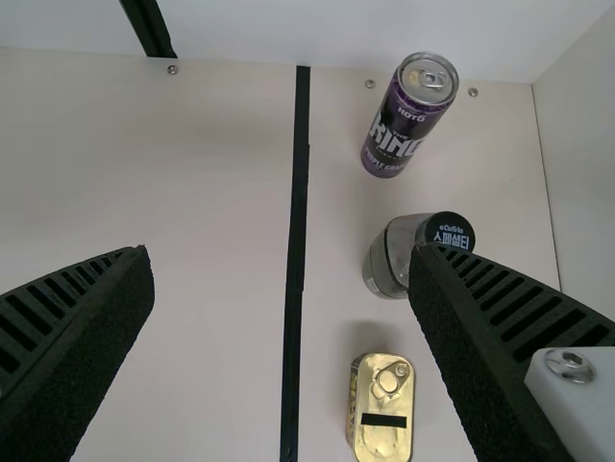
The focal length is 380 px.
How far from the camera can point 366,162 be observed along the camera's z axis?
448mm

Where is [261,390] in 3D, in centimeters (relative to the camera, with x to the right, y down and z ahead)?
(-4.8, 16.4, 38.7)

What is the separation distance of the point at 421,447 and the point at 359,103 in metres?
0.402

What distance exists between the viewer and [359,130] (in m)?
0.476

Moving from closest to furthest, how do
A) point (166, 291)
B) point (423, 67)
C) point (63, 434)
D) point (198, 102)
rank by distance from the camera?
point (63, 434) < point (423, 67) < point (166, 291) < point (198, 102)

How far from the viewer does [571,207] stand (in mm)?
433

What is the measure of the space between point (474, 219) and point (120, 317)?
44.2 centimetres

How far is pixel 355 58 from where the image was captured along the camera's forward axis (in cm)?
48.0

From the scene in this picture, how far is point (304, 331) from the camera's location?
15.96 inches

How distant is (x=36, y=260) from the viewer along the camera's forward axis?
1.336 feet

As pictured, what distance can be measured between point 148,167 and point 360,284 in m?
0.282

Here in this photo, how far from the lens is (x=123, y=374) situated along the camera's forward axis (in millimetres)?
382

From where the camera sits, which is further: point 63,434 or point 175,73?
point 175,73

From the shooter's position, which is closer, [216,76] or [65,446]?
[65,446]

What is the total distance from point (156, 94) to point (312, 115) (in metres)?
0.199

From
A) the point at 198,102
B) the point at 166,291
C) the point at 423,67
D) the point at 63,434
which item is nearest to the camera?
the point at 63,434

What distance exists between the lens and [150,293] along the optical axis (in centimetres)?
10.5

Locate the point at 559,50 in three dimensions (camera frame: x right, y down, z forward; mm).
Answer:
(306, -219, 454)

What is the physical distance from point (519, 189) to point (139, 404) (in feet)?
1.634

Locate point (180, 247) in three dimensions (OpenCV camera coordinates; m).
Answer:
(-0.143, 0.019, 0.421)

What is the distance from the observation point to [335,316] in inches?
16.23

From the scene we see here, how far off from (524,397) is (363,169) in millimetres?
415
